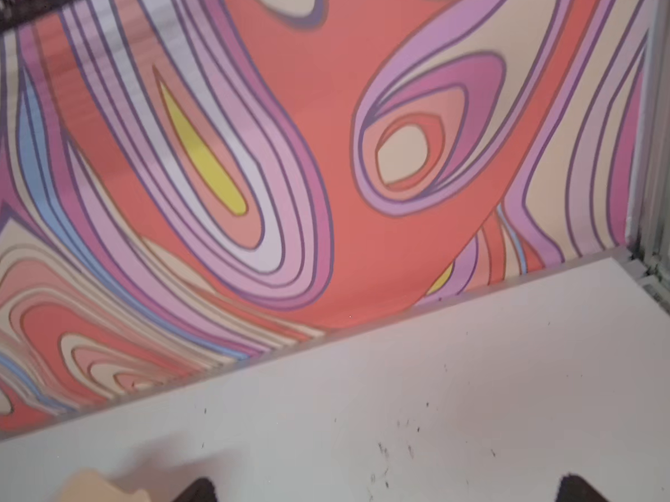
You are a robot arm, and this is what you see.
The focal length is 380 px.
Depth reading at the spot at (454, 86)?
0.370 metres
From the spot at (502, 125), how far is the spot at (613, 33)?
0.118 metres
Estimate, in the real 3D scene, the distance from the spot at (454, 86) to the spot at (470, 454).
0.325 metres
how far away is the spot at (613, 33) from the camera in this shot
0.331 metres
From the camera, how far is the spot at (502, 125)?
0.383 metres
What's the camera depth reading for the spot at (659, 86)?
0.337 metres
